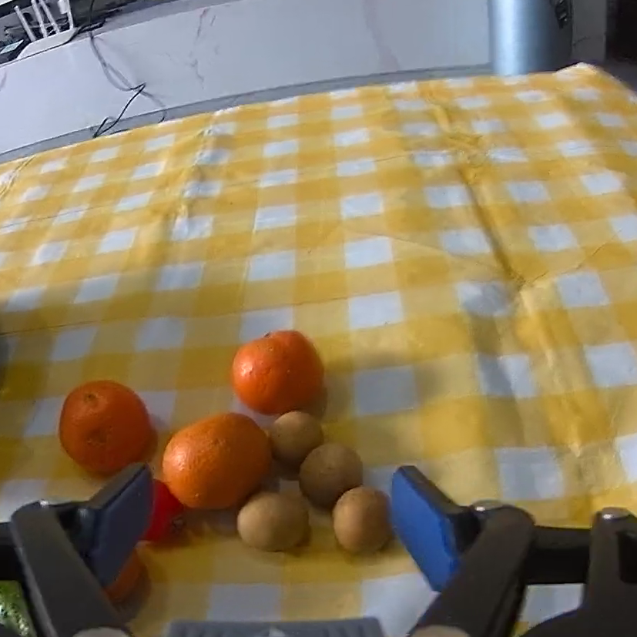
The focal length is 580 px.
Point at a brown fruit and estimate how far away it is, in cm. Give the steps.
Location: (332, 474)
Edge pixels: (303, 495), (356, 453)
Size in the image = sqrt((356 - 303)**2 + (495 - 453)**2) = 68 px
Physical size ~ 2.9 cm
Distance = focal length * physical size / size in the image = 580 * 2.9 / 68 = 24.7 cm
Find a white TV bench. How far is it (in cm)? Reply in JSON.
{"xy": [282, 29], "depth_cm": 154.1}
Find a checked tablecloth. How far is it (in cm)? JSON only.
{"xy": [513, 253], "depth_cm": 33.9}
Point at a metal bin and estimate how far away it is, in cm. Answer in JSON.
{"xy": [528, 10], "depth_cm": 122.8}
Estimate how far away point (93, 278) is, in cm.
40.4
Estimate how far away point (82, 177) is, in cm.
53.6
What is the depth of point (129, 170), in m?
0.52
